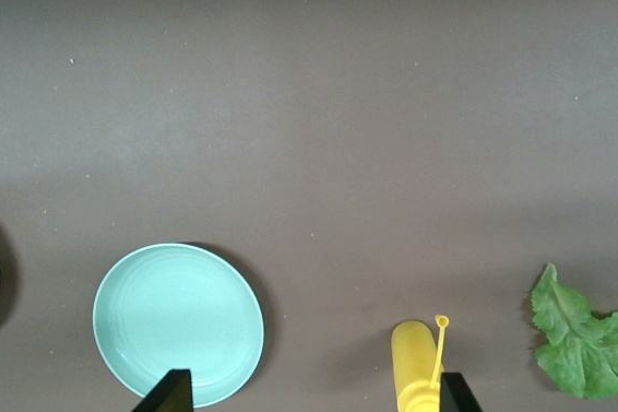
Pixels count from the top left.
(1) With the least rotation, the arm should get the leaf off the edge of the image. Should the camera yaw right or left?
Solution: left
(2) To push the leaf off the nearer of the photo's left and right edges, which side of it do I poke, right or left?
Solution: left
